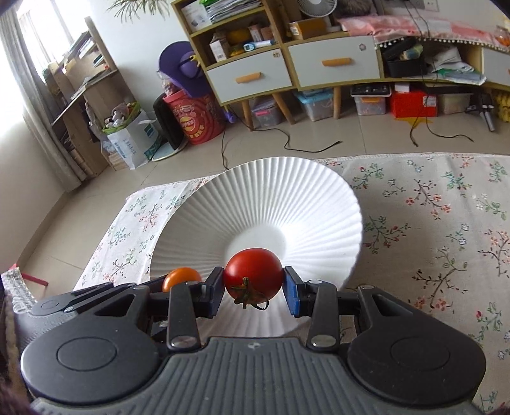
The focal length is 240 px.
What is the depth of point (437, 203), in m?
0.201
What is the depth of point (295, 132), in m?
1.054
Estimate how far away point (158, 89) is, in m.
1.346
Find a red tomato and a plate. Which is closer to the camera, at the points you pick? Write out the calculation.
Red tomato: at (254, 273), depth ~ 12.3 cm
Plate: at (289, 206), depth ~ 24.8 cm
Depths: 12.3 < 24.8
Closer to the camera: red tomato
